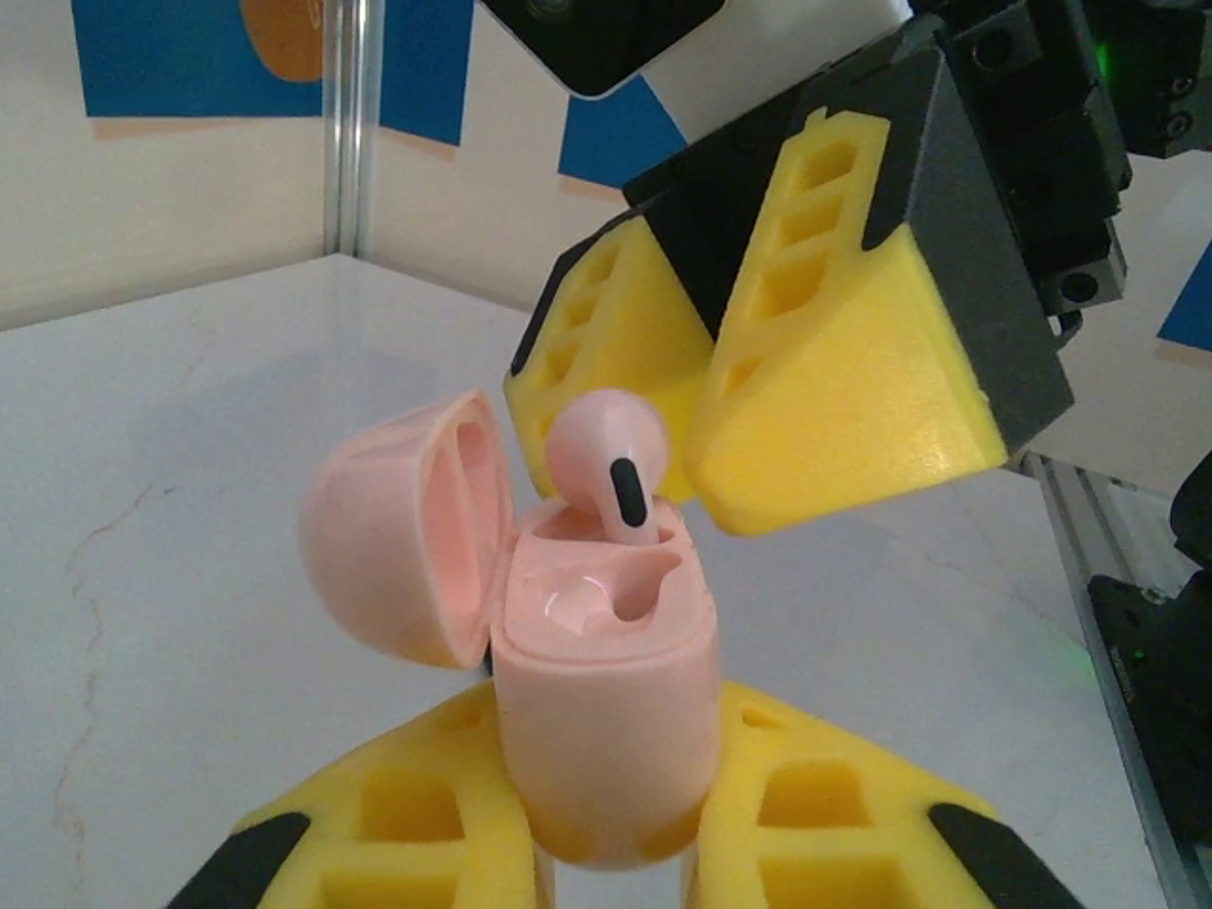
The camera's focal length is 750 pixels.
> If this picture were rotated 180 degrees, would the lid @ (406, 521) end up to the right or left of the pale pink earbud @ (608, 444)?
Right.
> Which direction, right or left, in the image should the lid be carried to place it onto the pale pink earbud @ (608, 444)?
Right.
